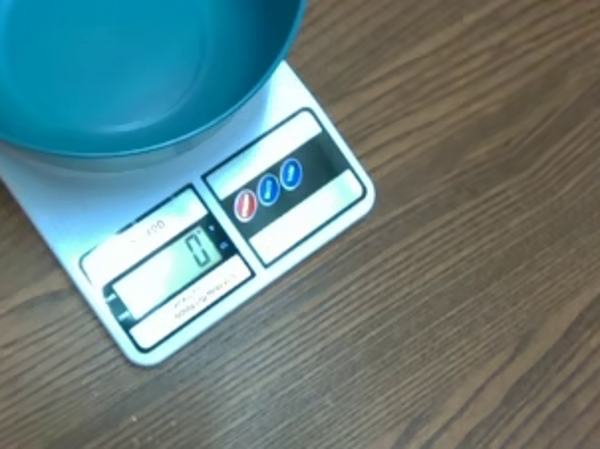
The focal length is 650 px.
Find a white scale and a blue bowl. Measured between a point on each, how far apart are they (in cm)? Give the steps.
White scale: pixel (179, 231), depth: about 31.4 cm
Blue bowl: pixel (92, 40), depth: about 30.8 cm
Gap in the image plane: about 10.0 cm
Depth gap = 31.4 - 30.8 = 0.6 cm
Distance = sqrt(gap in the image plane^2 + depth gap^2) = sqrt(10.0^2 + 0.6^2) = 10.0 cm
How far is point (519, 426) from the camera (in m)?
0.331
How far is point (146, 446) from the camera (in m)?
0.315
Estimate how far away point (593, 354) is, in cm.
34.0
